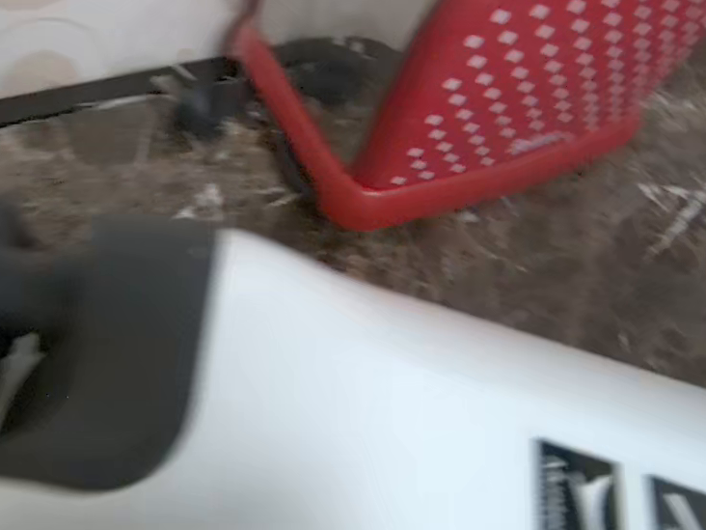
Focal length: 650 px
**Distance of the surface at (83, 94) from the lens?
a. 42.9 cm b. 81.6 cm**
a

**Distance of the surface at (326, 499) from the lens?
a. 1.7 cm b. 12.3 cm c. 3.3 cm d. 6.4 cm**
b

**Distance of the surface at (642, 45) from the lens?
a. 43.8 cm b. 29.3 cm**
a

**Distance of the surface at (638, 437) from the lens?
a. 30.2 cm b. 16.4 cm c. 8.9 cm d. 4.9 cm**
b

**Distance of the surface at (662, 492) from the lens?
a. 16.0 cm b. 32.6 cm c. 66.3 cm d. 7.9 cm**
a

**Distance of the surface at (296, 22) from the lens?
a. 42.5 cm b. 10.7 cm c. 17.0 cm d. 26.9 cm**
a

